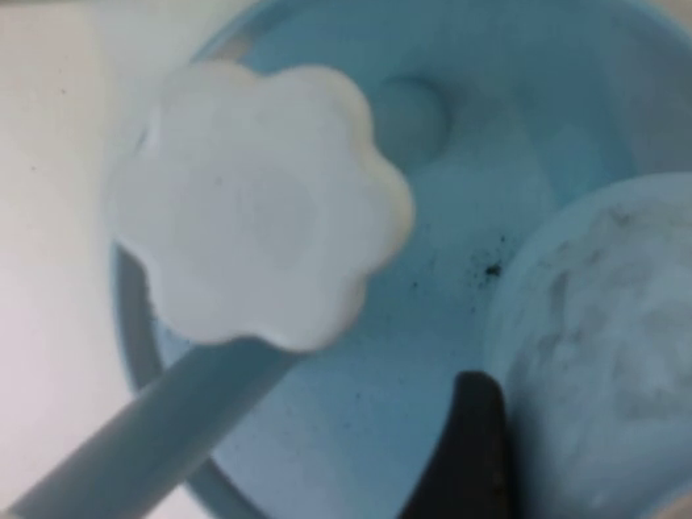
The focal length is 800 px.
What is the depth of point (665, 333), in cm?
8.9
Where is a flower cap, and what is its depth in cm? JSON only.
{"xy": [258, 210], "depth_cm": 8.6}
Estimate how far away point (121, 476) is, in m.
0.131
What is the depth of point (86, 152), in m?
0.238
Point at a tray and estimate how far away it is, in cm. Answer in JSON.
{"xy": [526, 32], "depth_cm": 20.9}
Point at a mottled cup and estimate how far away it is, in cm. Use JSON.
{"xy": [658, 335], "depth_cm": 9.0}
